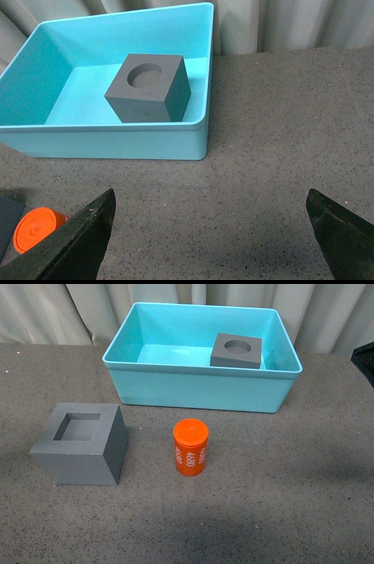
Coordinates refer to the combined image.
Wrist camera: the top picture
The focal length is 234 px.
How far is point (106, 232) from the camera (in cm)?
8.8
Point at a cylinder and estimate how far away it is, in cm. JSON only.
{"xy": [38, 230], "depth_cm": 22.9}
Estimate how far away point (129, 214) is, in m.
0.306
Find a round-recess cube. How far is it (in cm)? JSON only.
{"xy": [149, 87], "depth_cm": 30.7}
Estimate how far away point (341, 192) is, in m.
0.276
